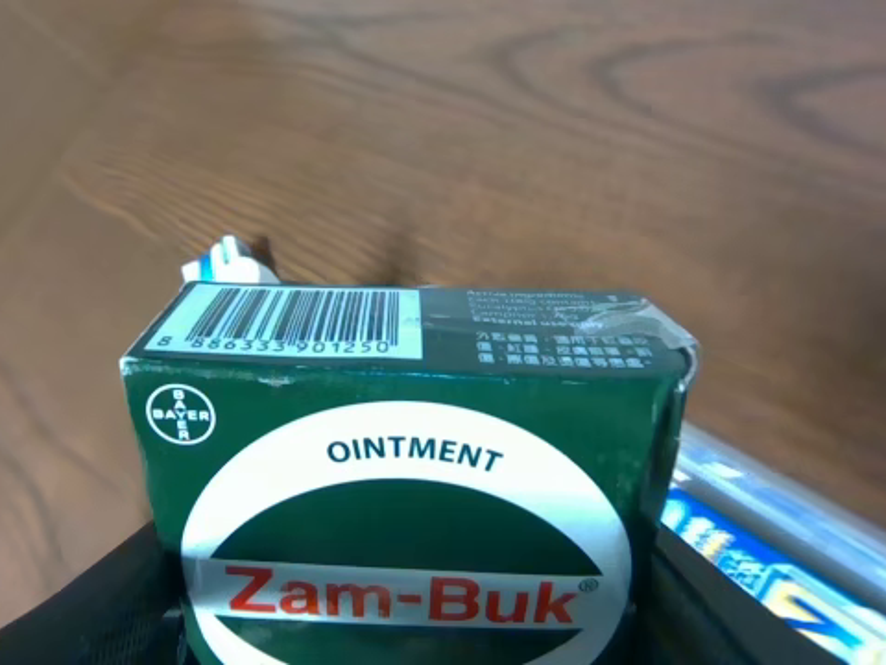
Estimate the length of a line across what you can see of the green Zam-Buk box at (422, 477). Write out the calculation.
Actual size ≈ 6.1 cm
Endpoints: (146, 472), (666, 483)
Size in the image = √((666 − 146)² + (483 − 472)²) = 520 px
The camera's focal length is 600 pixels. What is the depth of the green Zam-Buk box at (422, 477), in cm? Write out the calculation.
Depth = focal length × actual size / size in the image = 600 × 6.1 / 520 = 7.0 cm
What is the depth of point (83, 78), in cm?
71.6
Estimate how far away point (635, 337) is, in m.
0.07
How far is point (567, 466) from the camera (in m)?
0.07
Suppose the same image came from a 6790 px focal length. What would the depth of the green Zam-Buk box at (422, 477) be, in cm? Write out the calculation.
Depth = focal length × actual size / size in the image = 6790 × 6.1 / 520 = 79.7 cm
